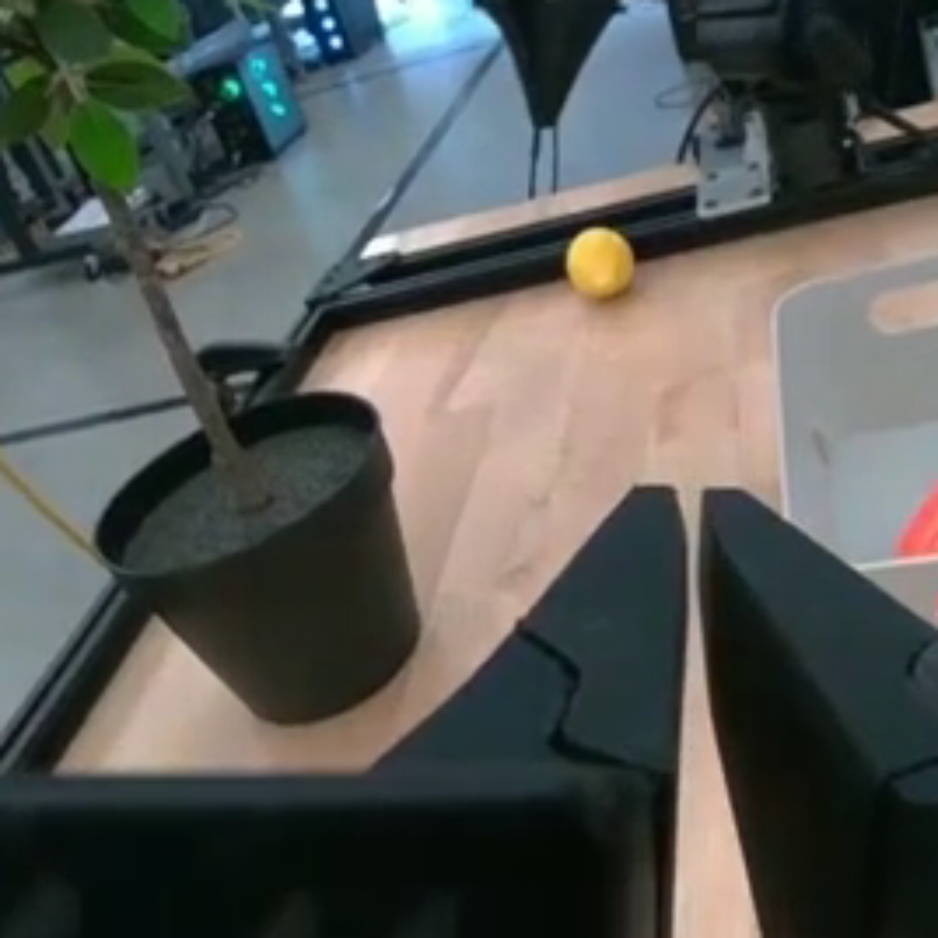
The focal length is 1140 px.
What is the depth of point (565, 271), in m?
0.790
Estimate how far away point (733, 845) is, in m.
0.353
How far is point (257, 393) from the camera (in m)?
0.731
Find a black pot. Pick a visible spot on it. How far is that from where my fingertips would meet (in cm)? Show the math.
Where the fingertips would meet: at (698, 548), depth ≈ 11.0 cm
Black pot: at (292, 614), depth ≈ 42.4 cm
Ahead = object depth − fingertip depth = 42.4 − 11.0 = 31.4 cm
Right of the fingertips ≈ -12.3 cm
Down from the fingertips ≈ 8.0 cm
Total distance = √(ahead² + right² + down²) = √(31.4² + (-12.3)² + 8.0²) = 34.7 cm
